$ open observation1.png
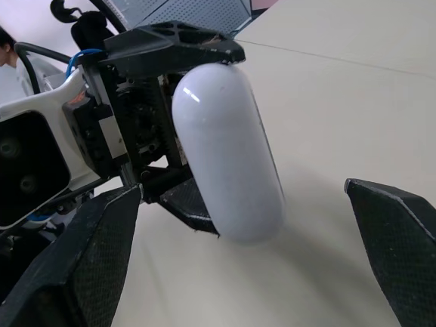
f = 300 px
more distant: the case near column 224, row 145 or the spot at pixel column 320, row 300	spot at pixel column 320, row 300
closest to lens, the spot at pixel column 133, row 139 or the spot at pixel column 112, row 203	spot at pixel column 112, row 203
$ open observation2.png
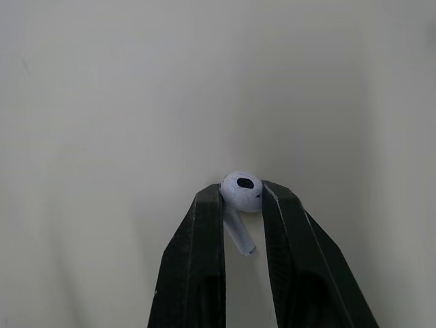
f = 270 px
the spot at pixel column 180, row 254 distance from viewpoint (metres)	0.065
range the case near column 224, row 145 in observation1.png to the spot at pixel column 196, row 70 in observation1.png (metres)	0.021
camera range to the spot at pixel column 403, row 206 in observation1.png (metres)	0.070
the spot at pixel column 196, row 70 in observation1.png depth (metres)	0.077
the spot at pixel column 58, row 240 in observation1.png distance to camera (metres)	0.065
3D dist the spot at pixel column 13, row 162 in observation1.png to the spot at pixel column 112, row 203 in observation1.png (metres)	0.086
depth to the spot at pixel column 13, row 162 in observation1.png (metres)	0.133
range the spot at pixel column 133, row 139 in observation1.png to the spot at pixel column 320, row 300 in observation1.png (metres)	0.145
